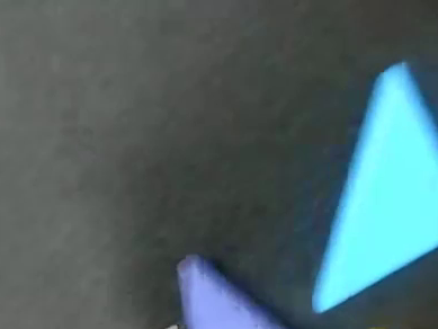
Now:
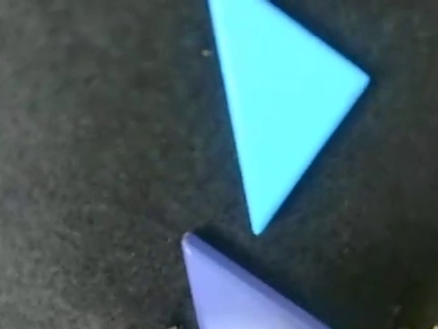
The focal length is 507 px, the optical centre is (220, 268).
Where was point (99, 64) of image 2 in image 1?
[235, 113]
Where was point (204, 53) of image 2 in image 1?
[333, 146]
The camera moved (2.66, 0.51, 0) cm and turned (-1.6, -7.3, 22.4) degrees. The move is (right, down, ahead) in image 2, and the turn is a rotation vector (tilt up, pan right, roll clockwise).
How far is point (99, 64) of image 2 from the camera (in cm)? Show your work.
In image 1: (235, 113)
Lens distortion: small
Without the rotation = (235, 113) rotated by (1.6, 7.3, -22.4) degrees = (235, 91)
Shift in x = 235 - 99 = 136 px
Pixels from centre = 235 - 220 = 15 px
Depth = (focal length × move right - pixels from centre × move ahead) / shift = (507 × 2.66 - 15 × 0) / 136 = (1348.62 - 0) / 136 = 1348.62 / 136 = 9.9 cm
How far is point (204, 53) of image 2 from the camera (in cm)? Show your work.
In image 1: (333, 146)
Lens distortion: small
Without the rotation = (333, 146) rotated by (1.6, 7.3, -22.4) degrees = (342, 79)
Shift in x = 342 - 204 = 138 px
Pixels from centre = 342 - 220 = 122 px
Depth = (focal length × move right - pixels from centre × move ahead) / shift = (507 × 2.66 - 122 × 0) / 138 = (1348.62 - 0) / 138 = 1348.62 / 138 = 9.8 cm
